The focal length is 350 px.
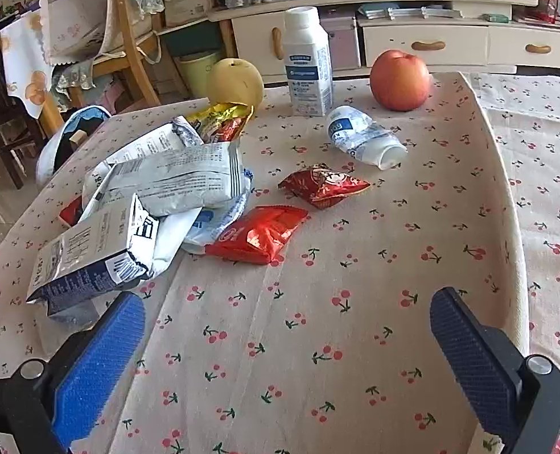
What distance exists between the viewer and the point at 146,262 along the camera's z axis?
0.226 meters

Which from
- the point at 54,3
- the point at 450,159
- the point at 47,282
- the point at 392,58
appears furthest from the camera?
the point at 54,3

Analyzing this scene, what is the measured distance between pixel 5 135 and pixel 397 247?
6.559ft

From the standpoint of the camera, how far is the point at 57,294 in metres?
0.222

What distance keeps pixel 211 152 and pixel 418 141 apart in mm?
213

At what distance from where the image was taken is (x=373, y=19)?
3.974ft

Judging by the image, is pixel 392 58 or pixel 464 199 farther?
pixel 392 58

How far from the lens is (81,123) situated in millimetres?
606

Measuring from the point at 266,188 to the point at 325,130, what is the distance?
114 millimetres

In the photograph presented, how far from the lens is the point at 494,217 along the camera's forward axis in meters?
0.249

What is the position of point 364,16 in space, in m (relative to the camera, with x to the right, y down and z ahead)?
(0.348, -0.866, 1.229)

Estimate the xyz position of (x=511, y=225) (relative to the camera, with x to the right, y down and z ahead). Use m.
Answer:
(0.147, 0.002, 0.189)

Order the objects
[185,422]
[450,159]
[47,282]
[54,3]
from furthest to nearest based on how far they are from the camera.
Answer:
[54,3] → [450,159] → [47,282] → [185,422]

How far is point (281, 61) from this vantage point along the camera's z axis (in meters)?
1.398

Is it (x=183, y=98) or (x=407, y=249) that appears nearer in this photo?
(x=407, y=249)

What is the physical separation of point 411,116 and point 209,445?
15.22 inches

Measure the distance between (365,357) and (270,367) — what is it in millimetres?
58

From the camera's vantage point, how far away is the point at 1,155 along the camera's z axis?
1.372m

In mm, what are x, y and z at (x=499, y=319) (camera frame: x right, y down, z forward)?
(142, 63, 191)

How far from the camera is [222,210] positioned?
295 mm

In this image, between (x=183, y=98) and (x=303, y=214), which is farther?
(x=183, y=98)

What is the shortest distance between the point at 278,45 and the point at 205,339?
1392mm

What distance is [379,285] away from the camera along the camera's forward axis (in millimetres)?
235
